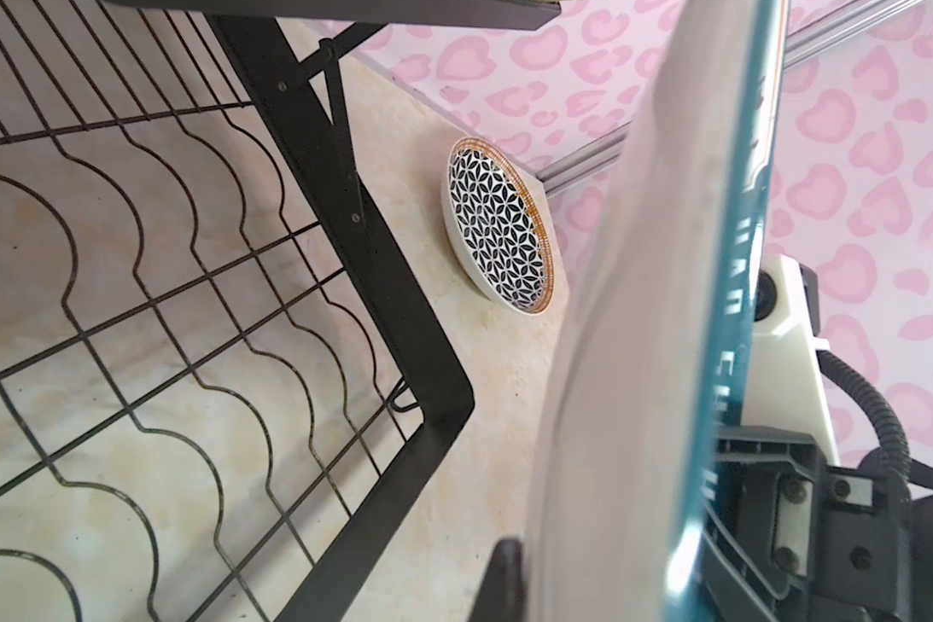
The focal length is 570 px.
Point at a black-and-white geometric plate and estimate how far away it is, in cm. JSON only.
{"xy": [504, 226], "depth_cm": 67.4}
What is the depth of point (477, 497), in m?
0.486
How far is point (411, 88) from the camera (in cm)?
64.5
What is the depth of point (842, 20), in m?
0.763
